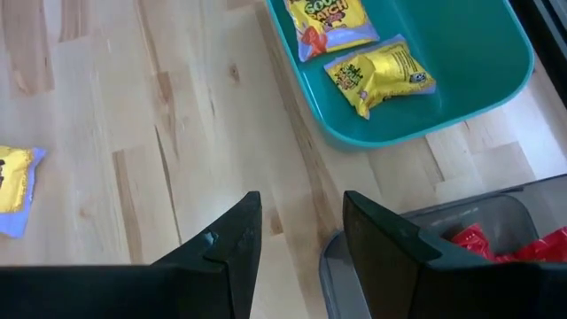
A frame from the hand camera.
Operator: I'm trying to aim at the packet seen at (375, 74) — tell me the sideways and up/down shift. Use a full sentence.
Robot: Lining the jaws up with the packet seen at (375, 74) requires a translation of 65 mm right and 37 mm up.
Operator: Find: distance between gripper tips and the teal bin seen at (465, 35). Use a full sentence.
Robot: The teal bin is located 207 mm from the end effector's fingertips.
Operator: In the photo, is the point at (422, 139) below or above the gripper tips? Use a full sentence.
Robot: The point at (422, 139) appears above the gripper tips in the photo.
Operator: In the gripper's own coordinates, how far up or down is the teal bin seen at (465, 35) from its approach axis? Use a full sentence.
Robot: In the tool frame, the vertical correction needed to align with the teal bin seen at (465, 35) is 67 mm up.
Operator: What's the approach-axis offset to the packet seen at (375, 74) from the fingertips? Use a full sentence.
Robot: The axial distance from the jaws to the packet seen at (375, 74) is 146 mm.
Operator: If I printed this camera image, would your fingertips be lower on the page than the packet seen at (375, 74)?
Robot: Yes.
